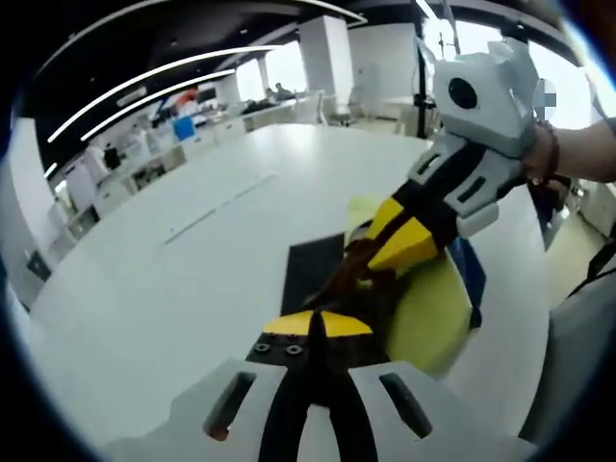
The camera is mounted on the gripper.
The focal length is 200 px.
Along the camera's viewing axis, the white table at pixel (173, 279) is 0.237 meters out.
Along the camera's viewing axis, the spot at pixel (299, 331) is 0.088 meters out.
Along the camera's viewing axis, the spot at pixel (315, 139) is 0.657 meters out.
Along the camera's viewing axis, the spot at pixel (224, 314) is 0.193 meters out.
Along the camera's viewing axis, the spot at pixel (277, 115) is 2.604 meters out.
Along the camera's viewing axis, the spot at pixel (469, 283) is 0.174 meters out.
